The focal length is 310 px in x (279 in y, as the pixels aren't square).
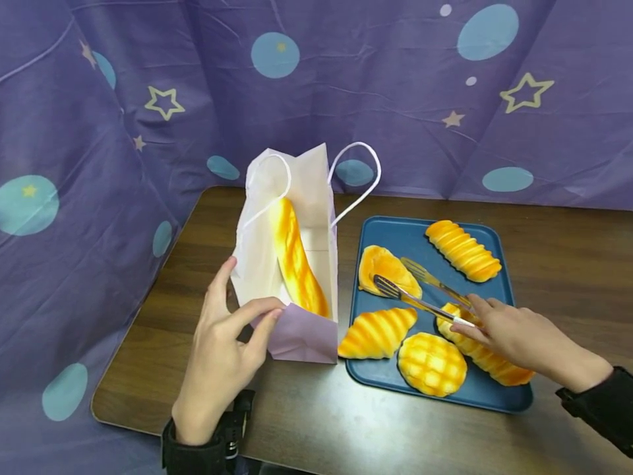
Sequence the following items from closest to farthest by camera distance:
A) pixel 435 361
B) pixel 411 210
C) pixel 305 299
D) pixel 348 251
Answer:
pixel 435 361 → pixel 305 299 → pixel 348 251 → pixel 411 210

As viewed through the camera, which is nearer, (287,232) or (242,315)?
(242,315)

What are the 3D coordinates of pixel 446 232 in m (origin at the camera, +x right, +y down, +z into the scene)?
(0.254, -0.011, 0.636)

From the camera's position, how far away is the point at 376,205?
76.1cm

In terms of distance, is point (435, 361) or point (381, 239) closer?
point (435, 361)

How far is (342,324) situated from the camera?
56.0cm

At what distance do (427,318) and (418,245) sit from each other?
0.17m

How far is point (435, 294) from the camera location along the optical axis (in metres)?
0.57

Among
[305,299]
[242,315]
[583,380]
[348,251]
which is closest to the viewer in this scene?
[242,315]

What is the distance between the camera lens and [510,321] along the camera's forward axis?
0.42 m

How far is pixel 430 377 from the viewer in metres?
0.47

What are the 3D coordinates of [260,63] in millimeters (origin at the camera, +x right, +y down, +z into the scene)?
(-87, -300, 473)

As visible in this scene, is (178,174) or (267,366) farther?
(178,174)

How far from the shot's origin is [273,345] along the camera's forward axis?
456mm

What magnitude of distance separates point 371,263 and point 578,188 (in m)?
0.45

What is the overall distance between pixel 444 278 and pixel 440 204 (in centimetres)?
23.0

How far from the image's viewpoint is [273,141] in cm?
65.9

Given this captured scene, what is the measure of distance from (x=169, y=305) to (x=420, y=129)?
2.023 feet

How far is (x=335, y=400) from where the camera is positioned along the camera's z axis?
0.49 meters

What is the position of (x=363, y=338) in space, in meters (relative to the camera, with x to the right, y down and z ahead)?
(0.073, 0.177, 0.496)

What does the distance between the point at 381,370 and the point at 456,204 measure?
0.46m

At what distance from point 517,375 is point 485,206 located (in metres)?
0.42

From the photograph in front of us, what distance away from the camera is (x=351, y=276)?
619 millimetres
